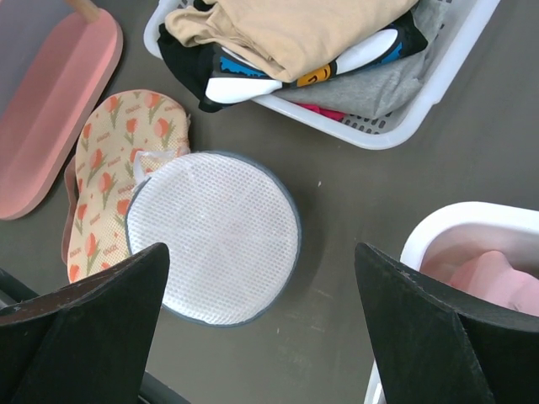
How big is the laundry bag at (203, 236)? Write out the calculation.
Actual span: about 15.8 cm
Endpoints: (126, 225), (298, 251)
Span in pixels = sqrt((298 - 126)^2 + (251 - 225)^2) = 174 px
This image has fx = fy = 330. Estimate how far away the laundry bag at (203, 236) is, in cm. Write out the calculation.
Distance = focal length * actual span / span in pixels = 330 * 15.8 / 174 = 30.0 cm
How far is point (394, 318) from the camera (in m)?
0.103
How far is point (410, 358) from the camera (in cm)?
9.2
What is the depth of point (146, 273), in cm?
11.9
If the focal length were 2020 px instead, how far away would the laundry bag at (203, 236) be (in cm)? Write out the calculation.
Distance = focal length * actual span / span in pixels = 2020 * 15.8 / 174 = 183.4 cm
